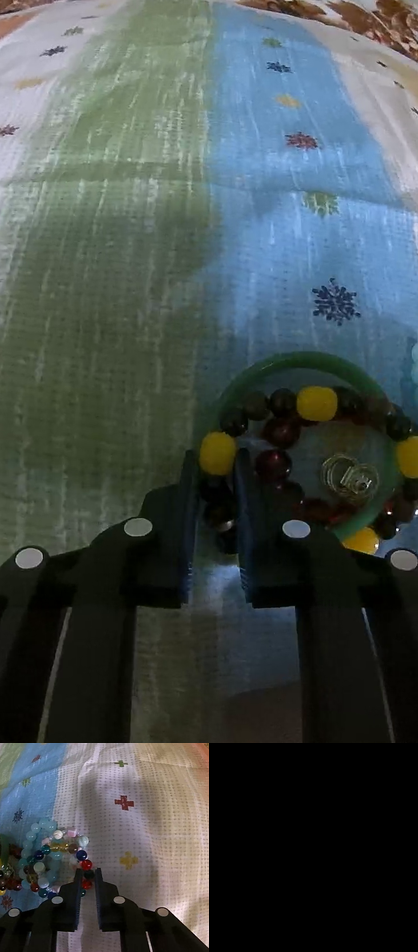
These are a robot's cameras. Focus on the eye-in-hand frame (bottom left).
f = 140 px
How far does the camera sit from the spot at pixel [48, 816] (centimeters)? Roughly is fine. 15 cm.
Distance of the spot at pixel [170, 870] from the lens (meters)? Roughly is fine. 0.12 m.
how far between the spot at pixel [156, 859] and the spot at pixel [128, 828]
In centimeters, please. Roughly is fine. 4 cm.
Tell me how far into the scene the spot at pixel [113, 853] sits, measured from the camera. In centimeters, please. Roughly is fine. 13 cm.
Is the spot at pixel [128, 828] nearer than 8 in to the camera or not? Yes.
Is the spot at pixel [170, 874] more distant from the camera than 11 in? No.
